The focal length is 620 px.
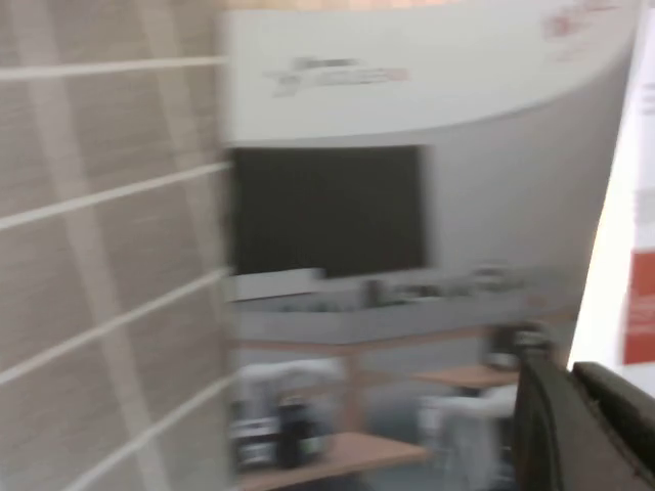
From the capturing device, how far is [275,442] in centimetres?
27.0

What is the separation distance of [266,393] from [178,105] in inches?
4.98

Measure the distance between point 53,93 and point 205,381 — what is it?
11.9 centimetres

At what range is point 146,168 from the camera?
234 millimetres

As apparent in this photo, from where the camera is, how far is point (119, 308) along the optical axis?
0.721 ft

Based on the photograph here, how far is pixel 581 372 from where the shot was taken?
106 mm

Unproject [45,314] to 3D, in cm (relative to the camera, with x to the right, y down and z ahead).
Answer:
(-8.8, 1.9, 19.8)

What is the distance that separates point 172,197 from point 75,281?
0.175 feet

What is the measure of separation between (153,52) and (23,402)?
13.6 cm

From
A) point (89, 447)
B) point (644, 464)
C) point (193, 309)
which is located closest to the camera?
point (644, 464)

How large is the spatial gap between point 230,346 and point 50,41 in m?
0.131

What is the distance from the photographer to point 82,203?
0.694 feet

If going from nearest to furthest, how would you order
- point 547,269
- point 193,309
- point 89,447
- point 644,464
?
point 644,464, point 89,447, point 193,309, point 547,269

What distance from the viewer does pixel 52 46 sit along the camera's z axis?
0.680 feet

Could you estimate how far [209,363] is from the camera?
0.816 ft

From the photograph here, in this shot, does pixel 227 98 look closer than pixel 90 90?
No

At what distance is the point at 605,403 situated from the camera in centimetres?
9.5

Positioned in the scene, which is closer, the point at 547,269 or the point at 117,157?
the point at 117,157

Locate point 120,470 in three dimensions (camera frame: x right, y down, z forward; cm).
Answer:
(-6.9, 7.4, 21.3)

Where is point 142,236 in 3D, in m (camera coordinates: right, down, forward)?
(-0.067, -0.006, 0.231)

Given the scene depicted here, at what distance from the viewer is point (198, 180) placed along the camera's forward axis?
0.254 meters

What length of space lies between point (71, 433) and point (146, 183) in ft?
0.302
